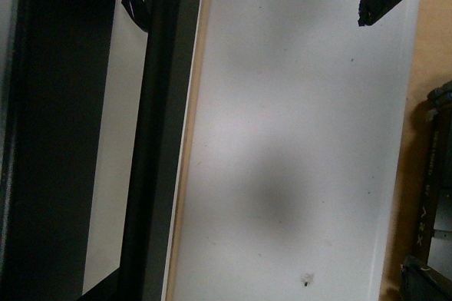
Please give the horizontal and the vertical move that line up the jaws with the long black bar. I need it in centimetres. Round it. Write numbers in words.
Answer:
left three centimetres, then up four centimetres
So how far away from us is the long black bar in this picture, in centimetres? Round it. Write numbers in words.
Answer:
seven centimetres
